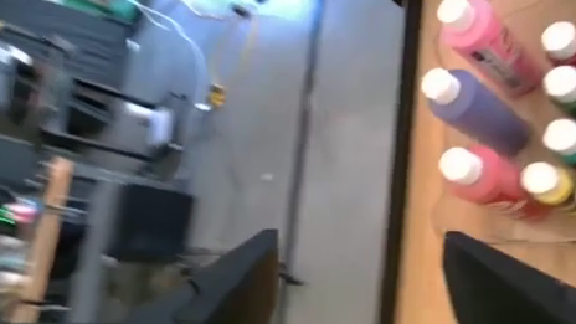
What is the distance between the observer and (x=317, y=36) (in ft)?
7.509

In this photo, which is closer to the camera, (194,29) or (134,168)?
(134,168)

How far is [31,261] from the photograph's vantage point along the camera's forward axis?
2492 millimetres

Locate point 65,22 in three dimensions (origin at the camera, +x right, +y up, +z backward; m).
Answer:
(-2.303, 1.440, -4.420)

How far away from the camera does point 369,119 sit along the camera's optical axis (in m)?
1.814

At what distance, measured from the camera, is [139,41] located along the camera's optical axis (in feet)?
15.881

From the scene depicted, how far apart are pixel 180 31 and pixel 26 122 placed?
1.649 m

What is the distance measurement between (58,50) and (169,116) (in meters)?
0.860

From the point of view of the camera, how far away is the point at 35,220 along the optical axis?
258.3cm

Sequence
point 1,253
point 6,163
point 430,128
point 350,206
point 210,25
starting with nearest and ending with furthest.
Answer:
point 430,128 < point 350,206 < point 1,253 < point 6,163 < point 210,25

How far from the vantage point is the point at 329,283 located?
1.743m

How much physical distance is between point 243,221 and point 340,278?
848 millimetres

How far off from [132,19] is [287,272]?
422.7 cm

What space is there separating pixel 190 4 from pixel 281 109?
2.086 m

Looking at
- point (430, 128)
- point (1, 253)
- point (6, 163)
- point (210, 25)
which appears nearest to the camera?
point (430, 128)

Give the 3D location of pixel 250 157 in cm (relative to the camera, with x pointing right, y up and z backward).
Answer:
(-22.7, 2.8, -251.0)

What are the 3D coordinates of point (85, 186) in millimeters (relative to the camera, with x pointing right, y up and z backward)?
(-1376, -173, -2851)

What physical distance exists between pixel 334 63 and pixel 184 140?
1.652 m

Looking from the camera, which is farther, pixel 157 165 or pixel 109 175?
pixel 157 165

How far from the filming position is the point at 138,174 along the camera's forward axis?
3365 millimetres

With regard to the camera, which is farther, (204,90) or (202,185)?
(204,90)

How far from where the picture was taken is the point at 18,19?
4181 mm

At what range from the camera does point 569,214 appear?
0.384m
